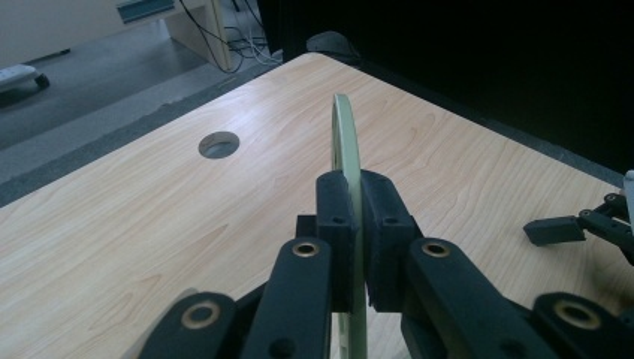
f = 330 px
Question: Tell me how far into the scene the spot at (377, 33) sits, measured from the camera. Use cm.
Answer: Roughly 135.2 cm

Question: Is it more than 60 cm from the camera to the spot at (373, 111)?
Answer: No

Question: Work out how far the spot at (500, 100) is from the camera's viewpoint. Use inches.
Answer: Roughly 43.2 in

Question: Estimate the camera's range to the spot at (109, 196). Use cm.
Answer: Roughly 34.0 cm

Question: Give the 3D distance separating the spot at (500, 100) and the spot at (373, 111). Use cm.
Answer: Roughly 87.9 cm

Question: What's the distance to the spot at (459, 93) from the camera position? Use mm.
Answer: Roughly 1199 mm

